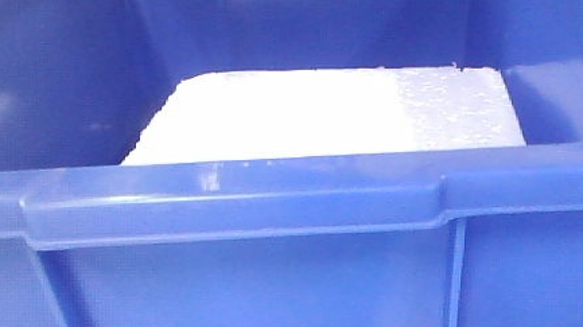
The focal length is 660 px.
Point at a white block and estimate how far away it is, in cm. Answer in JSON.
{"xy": [290, 113], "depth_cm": 45.8}
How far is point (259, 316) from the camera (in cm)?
23.2
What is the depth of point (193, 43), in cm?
61.7
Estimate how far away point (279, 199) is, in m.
0.18
